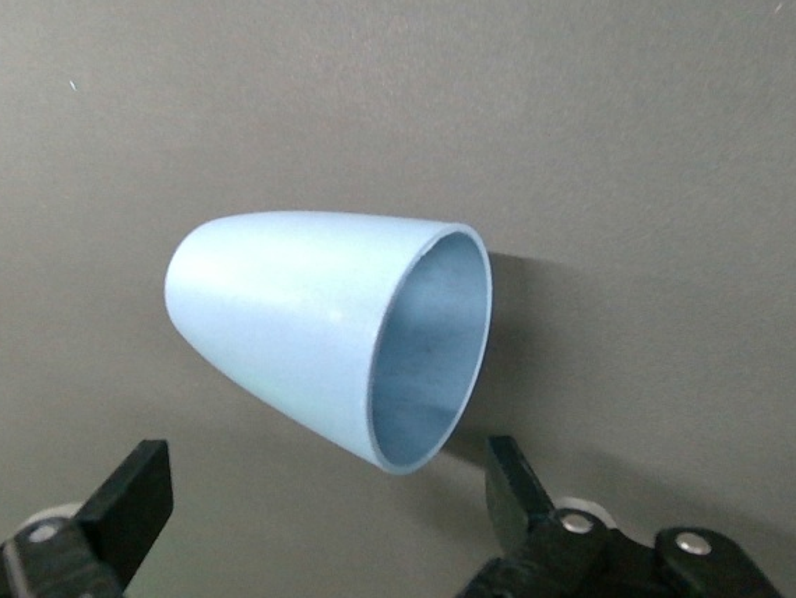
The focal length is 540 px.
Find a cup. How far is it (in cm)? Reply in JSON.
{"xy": [349, 319], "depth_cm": 13.3}
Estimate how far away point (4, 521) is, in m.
0.39
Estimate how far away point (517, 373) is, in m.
0.20
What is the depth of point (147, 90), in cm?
28.6
